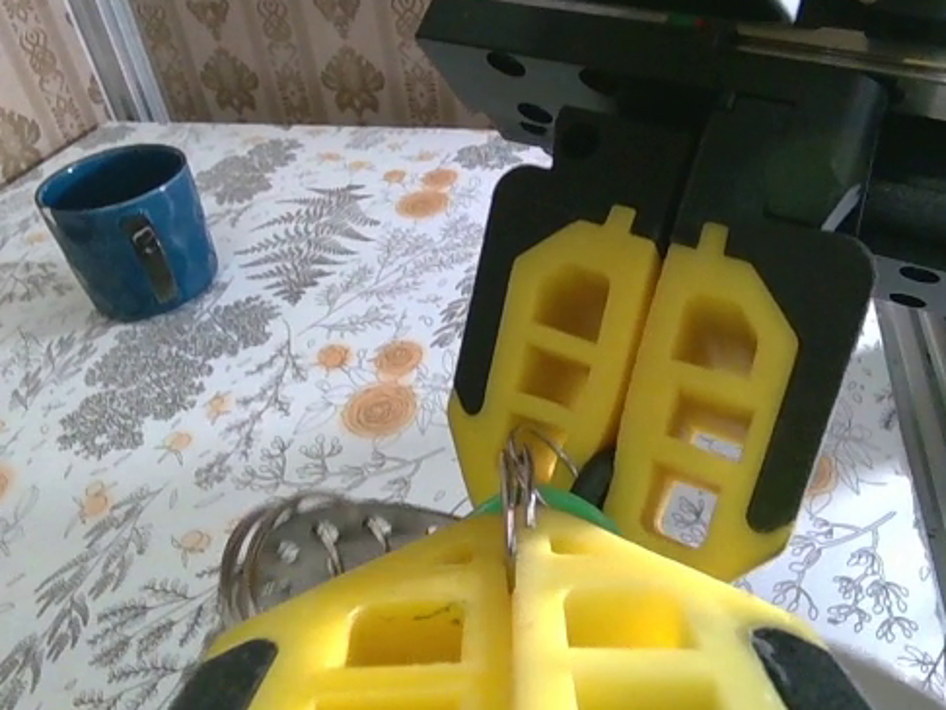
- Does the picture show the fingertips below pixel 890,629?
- No.
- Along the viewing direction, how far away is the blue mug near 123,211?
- 43.3 centimeters.
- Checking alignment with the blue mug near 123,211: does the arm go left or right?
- Left.
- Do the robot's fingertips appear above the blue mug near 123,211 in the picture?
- No.
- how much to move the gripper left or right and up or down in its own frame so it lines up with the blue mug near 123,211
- Left by 21.9 centimeters; down by 8.6 centimeters.
